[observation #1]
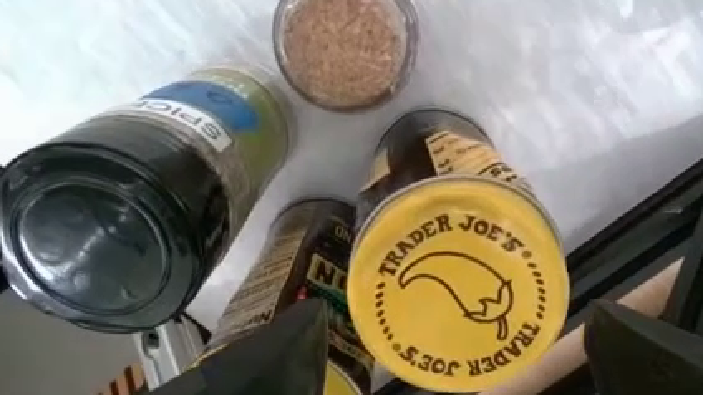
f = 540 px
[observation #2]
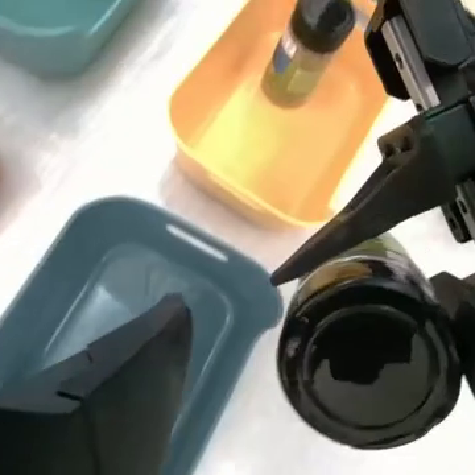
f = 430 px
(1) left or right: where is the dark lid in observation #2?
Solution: right
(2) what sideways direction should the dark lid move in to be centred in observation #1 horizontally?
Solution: right
